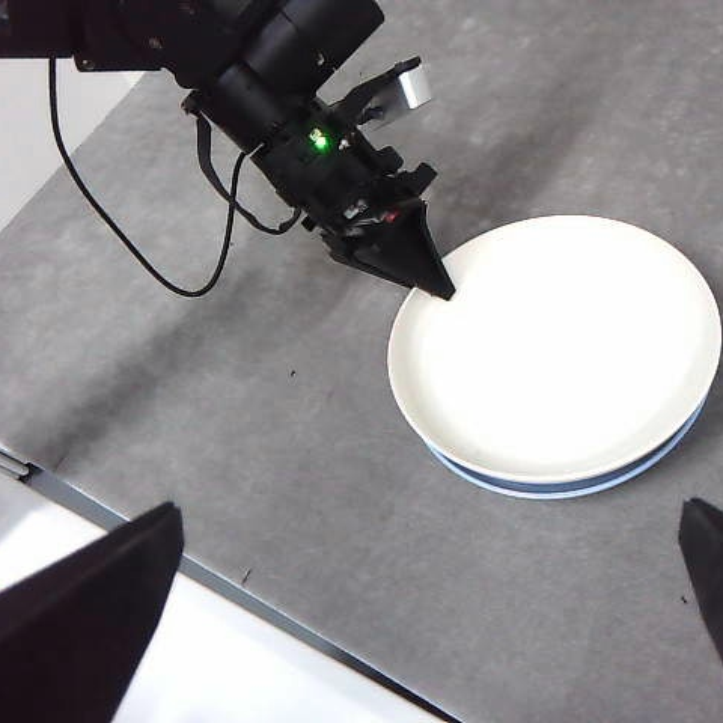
Prompt: The white plate at <556, 342> is to the right of the end effector, true? (Y/N)
Response: Y

Prompt: Determine the axial distance between the fingertips and the white plate at <556, 342>.
Response: roughly 0.322 m

